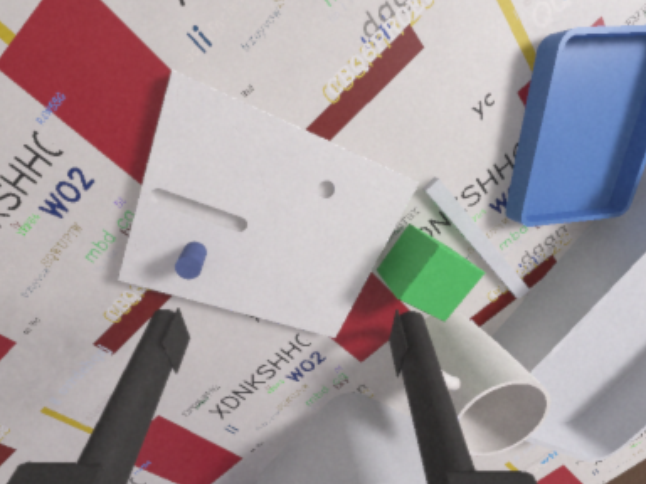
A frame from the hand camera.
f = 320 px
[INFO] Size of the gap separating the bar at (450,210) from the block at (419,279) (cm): 1.3
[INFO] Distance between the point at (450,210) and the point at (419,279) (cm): 6.7
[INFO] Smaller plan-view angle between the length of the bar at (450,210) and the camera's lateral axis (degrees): 45
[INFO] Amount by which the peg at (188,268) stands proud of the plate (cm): 2.5
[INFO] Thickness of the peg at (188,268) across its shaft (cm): 1.6
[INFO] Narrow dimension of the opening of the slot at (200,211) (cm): 1.1
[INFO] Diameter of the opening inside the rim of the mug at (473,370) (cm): 7.0
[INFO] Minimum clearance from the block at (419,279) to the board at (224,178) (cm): 1.1
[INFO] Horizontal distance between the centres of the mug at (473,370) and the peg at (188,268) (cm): 24.1
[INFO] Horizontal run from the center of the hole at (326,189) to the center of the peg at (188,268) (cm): 10.2
